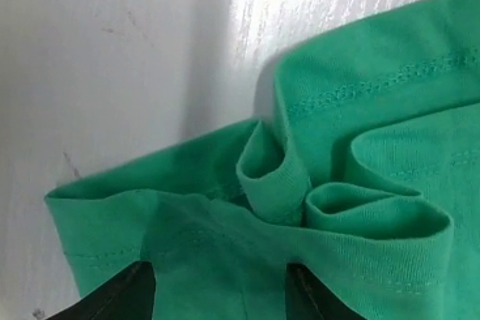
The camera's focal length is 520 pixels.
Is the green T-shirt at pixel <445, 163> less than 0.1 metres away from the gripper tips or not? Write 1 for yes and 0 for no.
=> 1
